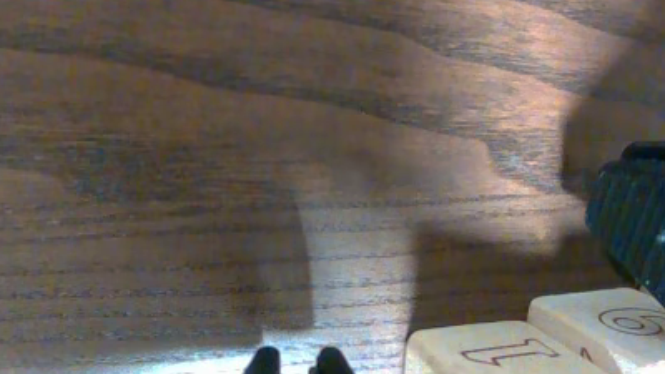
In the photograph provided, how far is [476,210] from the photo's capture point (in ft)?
0.376

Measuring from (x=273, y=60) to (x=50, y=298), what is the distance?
0.184ft

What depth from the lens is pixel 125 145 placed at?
8.9cm

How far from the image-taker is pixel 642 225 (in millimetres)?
101

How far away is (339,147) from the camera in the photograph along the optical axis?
10.2 centimetres

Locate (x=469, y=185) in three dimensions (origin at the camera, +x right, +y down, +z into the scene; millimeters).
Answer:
(28, 0, 113)

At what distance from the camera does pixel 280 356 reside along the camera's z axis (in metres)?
0.106

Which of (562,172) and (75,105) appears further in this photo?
(562,172)

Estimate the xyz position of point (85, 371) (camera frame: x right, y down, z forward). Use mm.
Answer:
(-44, 33, 93)

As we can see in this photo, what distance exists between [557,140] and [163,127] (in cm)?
8.1

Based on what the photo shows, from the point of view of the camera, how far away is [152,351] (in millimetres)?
97

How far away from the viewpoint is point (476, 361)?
0.103m

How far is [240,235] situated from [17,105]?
0.140ft

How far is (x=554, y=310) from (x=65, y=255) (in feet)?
0.322

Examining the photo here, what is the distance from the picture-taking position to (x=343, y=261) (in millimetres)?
106

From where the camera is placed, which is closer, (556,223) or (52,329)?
(52,329)

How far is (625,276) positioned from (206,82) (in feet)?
0.351

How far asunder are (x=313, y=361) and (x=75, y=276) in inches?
1.91

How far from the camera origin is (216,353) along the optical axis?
101 millimetres

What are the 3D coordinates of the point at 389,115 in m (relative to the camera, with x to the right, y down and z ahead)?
(0.011, -0.014, 0.104)
